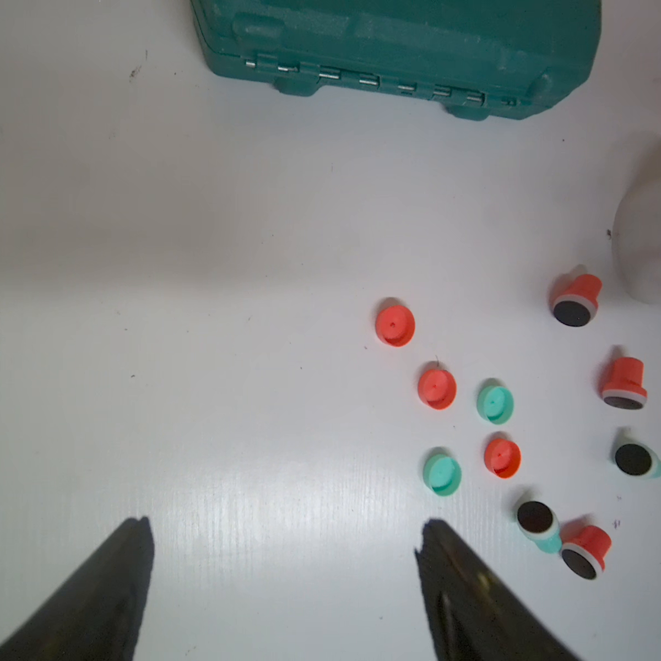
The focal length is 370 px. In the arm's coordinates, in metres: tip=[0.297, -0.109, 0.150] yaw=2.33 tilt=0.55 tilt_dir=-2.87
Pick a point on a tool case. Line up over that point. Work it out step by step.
Tool case: at (498, 58)
Where the gripper would land: (224, 419)
Offset right in the image ≈ 0.149 m
Offset up in the image ≈ 0.196 m
Image right, in the arm's axes = (cos(yaw), sin(yaw)) = (cos(2.33), sin(2.33)) = (-0.688, 0.725)
Image up, in the arm's axes = (-sin(yaw), cos(yaw)) = (-0.725, -0.688)
Move = offset right × image right + offset up × image up = 0.149 × (-0.688, 0.725) + 0.196 × (-0.725, -0.688) = (-0.245, -0.027) m
Target = tip + move = (0.297, -0.109) + (-0.245, -0.027) = (0.052, -0.136) m
Distance to move = √((-0.245)² + (-0.027)²) = 0.246 m
Already lined up (within 0.02 m)? 0.246 ≥ 0.02, so no
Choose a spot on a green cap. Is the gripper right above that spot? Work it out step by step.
Green cap: at (494, 397)
Where the gripper would land: (224, 419)
Offset right in the image ≈ 0.199 m
Offset up in the image ≈ 0.004 m
Image right, in the arm's axes = (cos(yaw), sin(yaw)) = (cos(2.33), sin(2.33)) = (-0.688, 0.725)
Image up, in the arm's axes = (-sin(yaw), cos(yaw)) = (-0.725, -0.688)
Move = offset right × image right + offset up × image up = 0.199 × (-0.688, 0.725) + 0.004 × (-0.725, -0.688) = (-0.140, 0.142) m
Target = tip + move = (0.297, -0.109) + (-0.140, 0.142) = (0.157, 0.033) m
Distance to move = √((-0.140)² + 0.142²) = 0.199 m
Lined up (within 0.02 m)? 0.199 ≥ 0.02, so no
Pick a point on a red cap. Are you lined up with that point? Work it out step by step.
Red cap: at (395, 322)
Where the gripper would land: (224, 419)
Offset right in the image ≈ 0.116 m
Offset up in the image ≈ 0.057 m
Image right, in the arm's axes = (cos(yaw), sin(yaw)) = (cos(2.33), sin(2.33)) = (-0.688, 0.725)
Image up, in the arm's axes = (-sin(yaw), cos(yaw)) = (-0.725, -0.688)
Move = offset right × image right + offset up × image up = 0.116 × (-0.688, 0.725) + 0.057 × (-0.725, -0.688) = (-0.121, 0.045) m
Target = tip + move = (0.297, -0.109) + (-0.121, 0.045) = (0.176, -0.064) m
Distance to move = √((-0.121)² + 0.045²) = 0.129 m
Lined up (within 0.02 m)? 0.129 ≥ 0.02, so no
